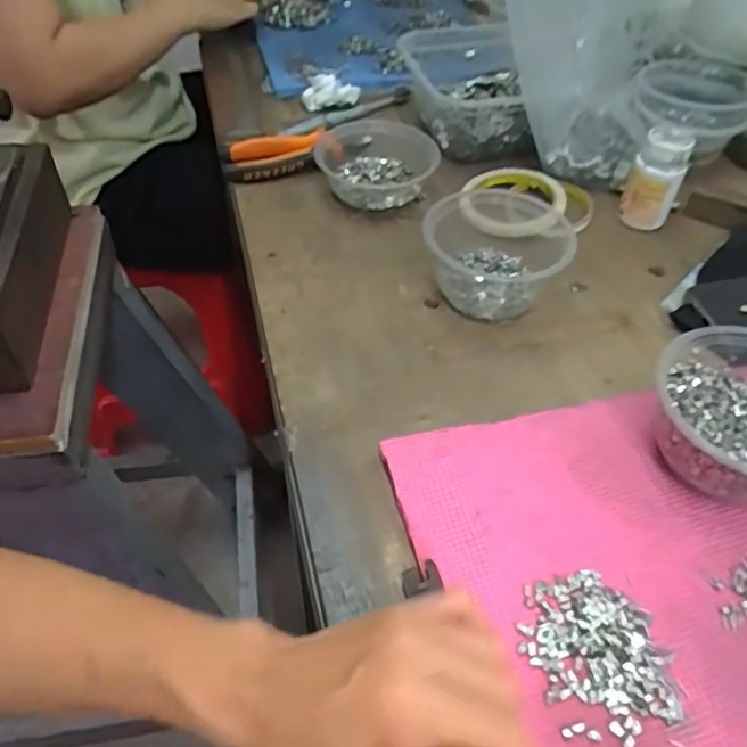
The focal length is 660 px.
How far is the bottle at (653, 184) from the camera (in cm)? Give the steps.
Endpoints: (674, 125), (636, 229)
Actual size ≈ 9.8 cm
Apparent size = √((674 - 636)² + (229 - 125)²) = 111 px
Depth = focal length × actual size / apparent size = 660 × 9.8 / 111 = 58.3 cm
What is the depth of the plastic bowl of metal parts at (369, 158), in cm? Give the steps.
Endpoints: (313, 156), (441, 156)
Actual size ≈ 11.9 cm
Apparent size = 441 - 313 = 128 px
Depth = focal length × actual size / apparent size = 660 × 11.9 / 128 = 61.4 cm
